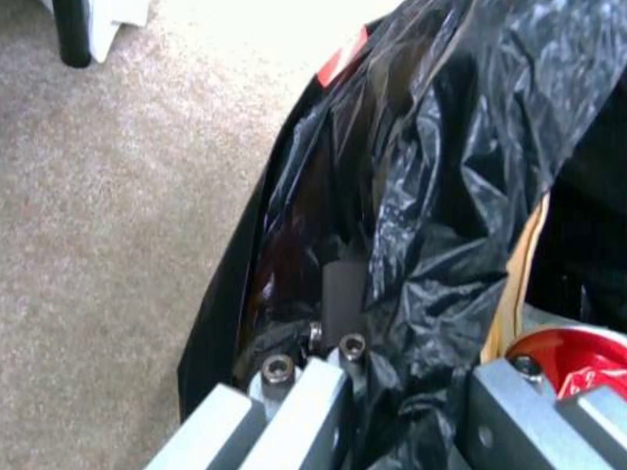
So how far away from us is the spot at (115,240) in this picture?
14.2 inches

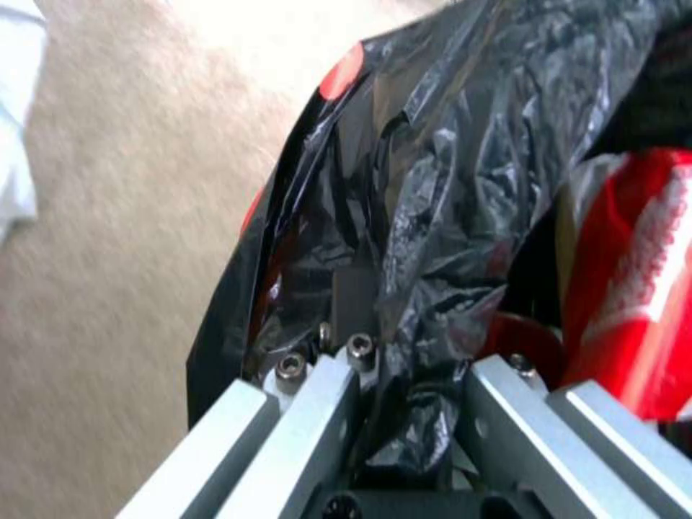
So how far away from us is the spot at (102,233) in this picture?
18.9 inches

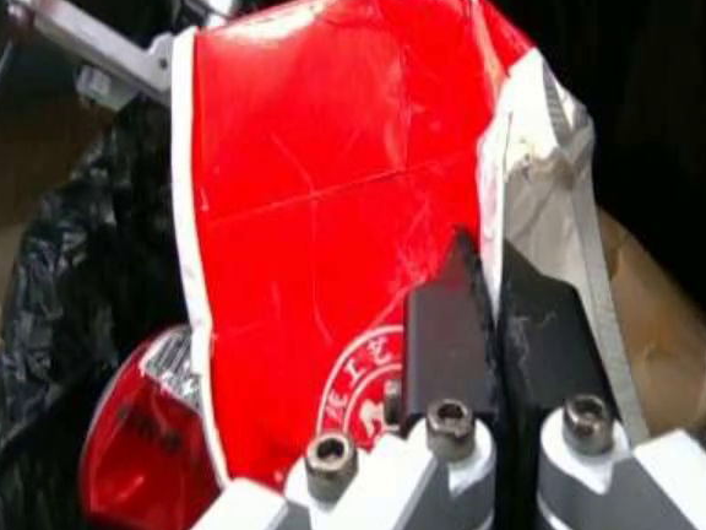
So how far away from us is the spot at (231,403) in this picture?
5.5 inches

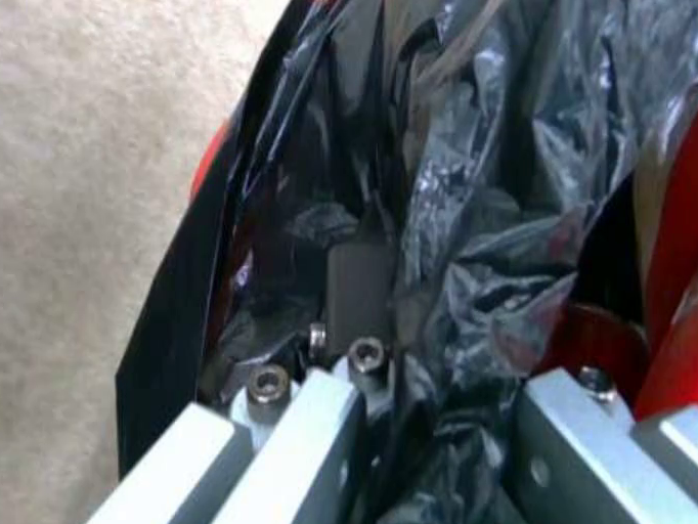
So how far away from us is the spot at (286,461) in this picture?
3.0 inches

